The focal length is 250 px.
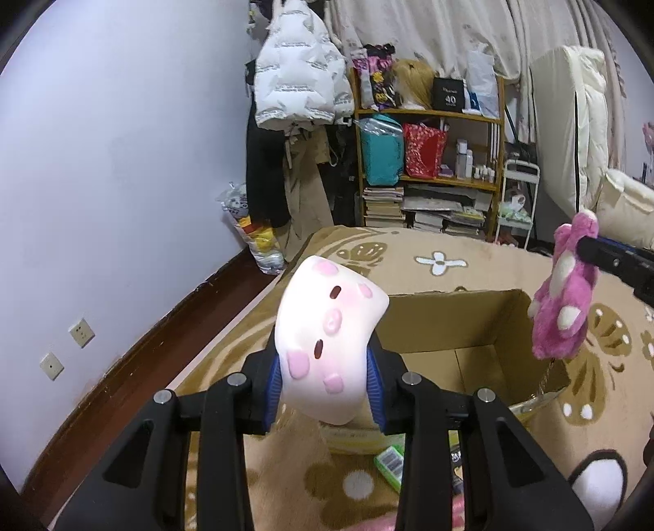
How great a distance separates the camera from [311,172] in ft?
3.63

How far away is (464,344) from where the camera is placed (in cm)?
30.4

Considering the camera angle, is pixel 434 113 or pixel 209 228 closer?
pixel 434 113

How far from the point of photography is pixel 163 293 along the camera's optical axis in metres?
0.94

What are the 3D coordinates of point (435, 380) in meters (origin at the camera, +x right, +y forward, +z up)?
(0.145, 0.279, -0.146)

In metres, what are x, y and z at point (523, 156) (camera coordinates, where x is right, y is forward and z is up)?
(0.875, 0.764, 0.483)

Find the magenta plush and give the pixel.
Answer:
(562, 302)

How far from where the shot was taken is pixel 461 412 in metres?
0.06

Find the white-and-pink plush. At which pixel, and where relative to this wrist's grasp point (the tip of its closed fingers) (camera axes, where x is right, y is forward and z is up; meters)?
(331, 339), offset (0.003, -0.032, 0.006)

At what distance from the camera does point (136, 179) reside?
71.4 cm

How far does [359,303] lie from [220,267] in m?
1.25

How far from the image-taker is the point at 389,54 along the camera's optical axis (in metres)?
0.80

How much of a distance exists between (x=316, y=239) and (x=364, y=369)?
28.58 inches

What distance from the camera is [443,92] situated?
0.81 meters

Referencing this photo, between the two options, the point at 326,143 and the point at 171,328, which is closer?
the point at 171,328

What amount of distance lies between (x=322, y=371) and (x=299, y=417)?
0.22m

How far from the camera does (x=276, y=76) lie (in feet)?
2.24

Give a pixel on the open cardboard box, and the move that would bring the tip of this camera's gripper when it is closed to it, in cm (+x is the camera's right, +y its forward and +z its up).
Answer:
(469, 326), offset (18.9, 15.0, -4.3)

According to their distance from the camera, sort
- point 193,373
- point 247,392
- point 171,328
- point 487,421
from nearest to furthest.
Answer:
point 487,421
point 247,392
point 193,373
point 171,328

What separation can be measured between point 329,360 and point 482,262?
0.51m
